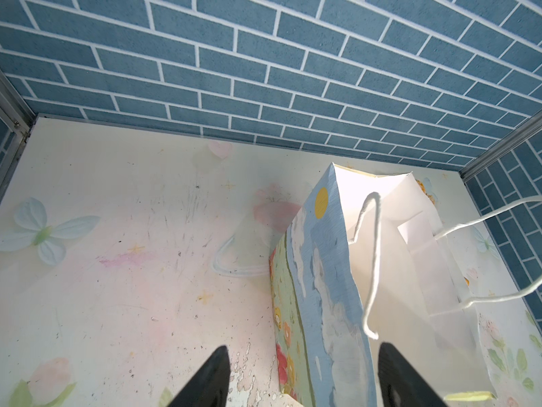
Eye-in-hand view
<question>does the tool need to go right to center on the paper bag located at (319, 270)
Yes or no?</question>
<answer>Yes.</answer>
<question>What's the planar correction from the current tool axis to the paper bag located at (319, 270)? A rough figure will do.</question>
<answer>Move the gripper 2cm right and 4cm down.</answer>
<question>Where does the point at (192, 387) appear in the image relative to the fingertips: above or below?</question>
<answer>In the image, the point at (192, 387) is below the fingertips.</answer>
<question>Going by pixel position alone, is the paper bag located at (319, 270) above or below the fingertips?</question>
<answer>In the photo, the paper bag located at (319, 270) is above the fingertips.</answer>
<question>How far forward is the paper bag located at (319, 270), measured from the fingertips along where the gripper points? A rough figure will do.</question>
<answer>Estimated 10cm.</answer>
